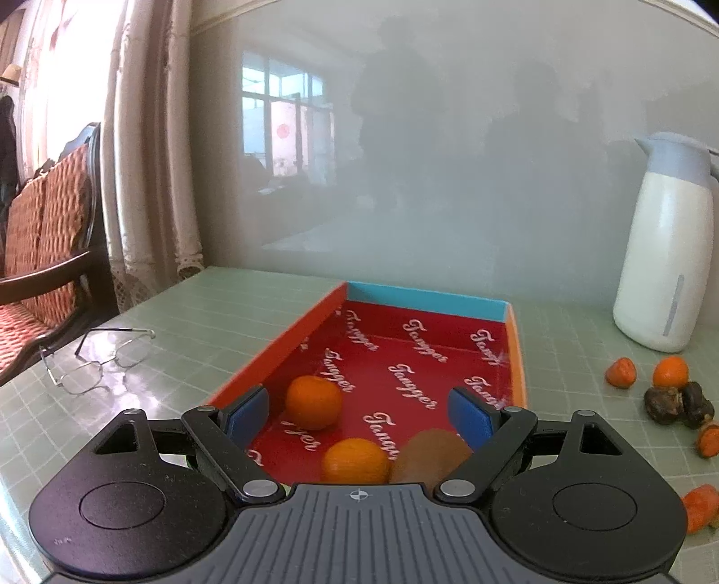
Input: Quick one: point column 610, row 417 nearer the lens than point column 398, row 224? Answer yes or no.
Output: yes
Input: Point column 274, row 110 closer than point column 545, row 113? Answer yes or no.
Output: no
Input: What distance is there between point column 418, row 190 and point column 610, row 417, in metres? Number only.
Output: 0.388
